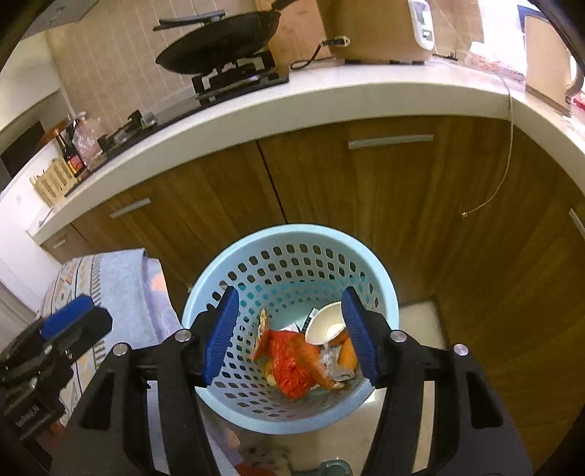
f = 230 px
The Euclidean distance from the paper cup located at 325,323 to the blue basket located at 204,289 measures 8.1 inches.
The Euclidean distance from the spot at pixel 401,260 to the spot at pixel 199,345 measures 22.3 inches.
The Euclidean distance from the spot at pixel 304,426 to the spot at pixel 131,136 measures 25.4 inches.
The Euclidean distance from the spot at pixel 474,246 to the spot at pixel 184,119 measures 27.5 inches.
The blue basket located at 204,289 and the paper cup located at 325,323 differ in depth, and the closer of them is the blue basket.
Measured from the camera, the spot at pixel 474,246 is 17.2 inches away.
